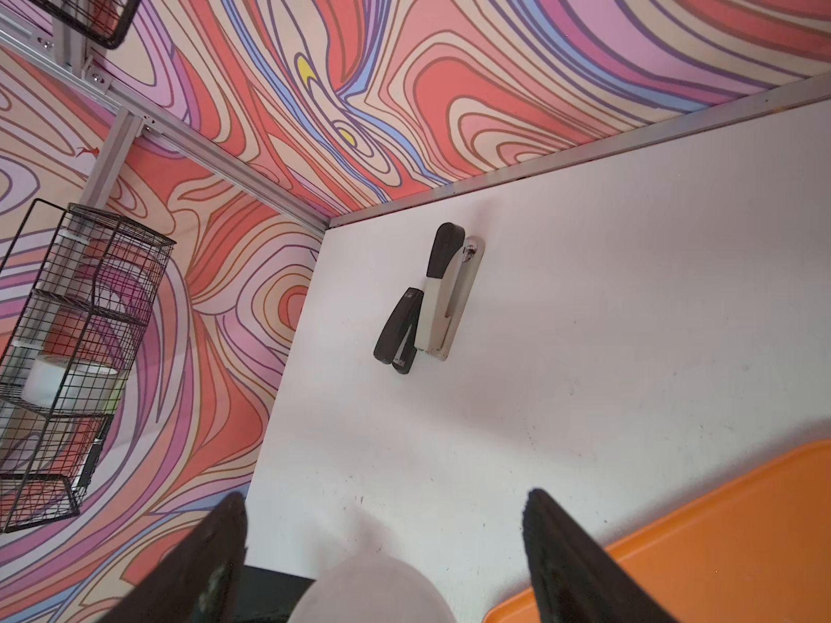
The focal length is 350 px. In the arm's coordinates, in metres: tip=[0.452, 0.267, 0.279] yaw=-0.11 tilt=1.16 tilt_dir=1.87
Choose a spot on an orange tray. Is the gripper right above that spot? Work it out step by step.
Orange tray: pixel (787, 546)
Spot straight below the gripper: (627, 526)
Gap right in the image ≈ 0.081 m
Gap up in the image ≈ -0.009 m
Image right, in the arm's axes = (cos(yaw), sin(yaw)) = (cos(-0.11), sin(-0.11)) = (0.994, -0.110)
Image up, in the arm's axes = (-sin(yaw), cos(yaw)) = (0.110, 0.994)
Move = gap right · image right + gap up · image up = 0.081 · (0.994, -0.110) + (-0.009) · (0.110, 0.994) = (0.080, -0.018) m
Goal = tip + move = (0.452, 0.267) + (0.080, -0.018) = (0.532, 0.249) m
Distance to move = √(0.080² + (-0.018)²) = 0.082 m
Lined up (within 0.02 m)? 0.082 ≥ 0.02, so no
